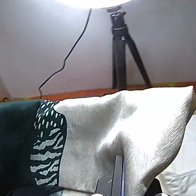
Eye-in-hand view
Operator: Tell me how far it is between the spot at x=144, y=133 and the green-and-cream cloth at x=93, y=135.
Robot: 0.065 meters.
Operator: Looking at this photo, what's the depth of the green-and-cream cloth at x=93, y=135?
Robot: 0.169 meters.
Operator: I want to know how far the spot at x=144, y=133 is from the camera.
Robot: 0.114 meters.
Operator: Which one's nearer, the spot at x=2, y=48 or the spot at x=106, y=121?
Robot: The spot at x=106, y=121.
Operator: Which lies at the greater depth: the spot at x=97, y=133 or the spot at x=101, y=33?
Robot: The spot at x=101, y=33.
